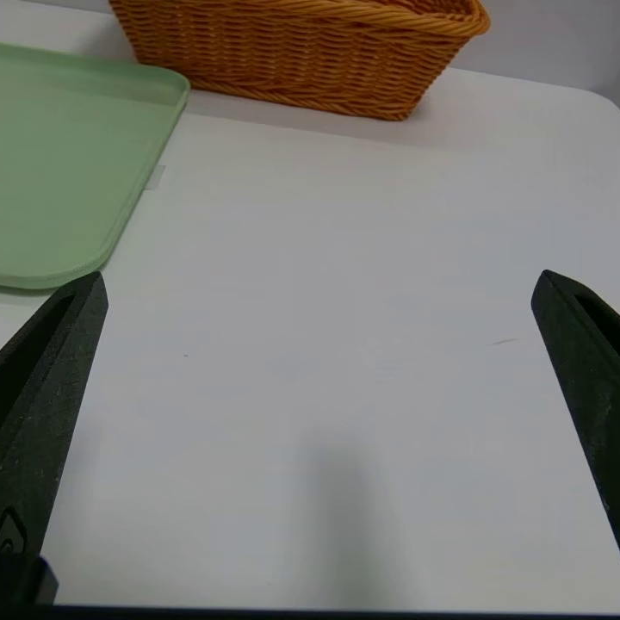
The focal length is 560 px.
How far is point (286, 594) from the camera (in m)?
0.176
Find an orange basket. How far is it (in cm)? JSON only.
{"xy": [347, 57], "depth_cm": 40.7}
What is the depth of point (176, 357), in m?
0.243
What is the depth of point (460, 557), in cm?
19.2
